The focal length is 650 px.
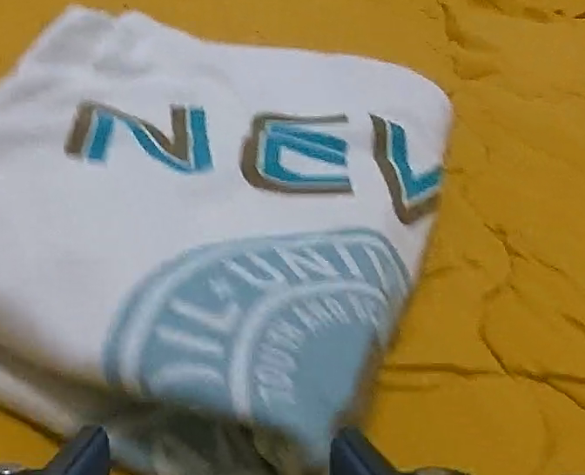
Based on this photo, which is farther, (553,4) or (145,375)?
(553,4)

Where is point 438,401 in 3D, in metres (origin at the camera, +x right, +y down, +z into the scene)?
(0.058, 0.063, 0.247)

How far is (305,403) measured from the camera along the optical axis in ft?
0.63

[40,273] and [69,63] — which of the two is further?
[69,63]

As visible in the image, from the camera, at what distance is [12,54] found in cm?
43.7

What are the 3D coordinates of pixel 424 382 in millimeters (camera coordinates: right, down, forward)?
(54, 57, 255)

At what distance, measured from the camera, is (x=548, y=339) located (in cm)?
27.4

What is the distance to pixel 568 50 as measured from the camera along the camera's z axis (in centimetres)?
61.9

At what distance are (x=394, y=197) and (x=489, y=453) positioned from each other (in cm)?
11.6

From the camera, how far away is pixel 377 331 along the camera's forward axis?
0.754ft

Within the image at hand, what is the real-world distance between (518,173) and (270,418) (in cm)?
27.2

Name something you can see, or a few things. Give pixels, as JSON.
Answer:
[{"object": "white T-shirt", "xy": [75, 224]}]

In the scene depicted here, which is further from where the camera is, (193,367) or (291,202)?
(291,202)

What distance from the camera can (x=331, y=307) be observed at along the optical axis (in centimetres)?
22.4

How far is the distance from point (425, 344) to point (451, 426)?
1.66 inches

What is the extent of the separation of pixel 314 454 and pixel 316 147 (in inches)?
6.16

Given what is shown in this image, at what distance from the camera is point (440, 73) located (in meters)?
0.51

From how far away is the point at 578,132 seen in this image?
45.5 centimetres
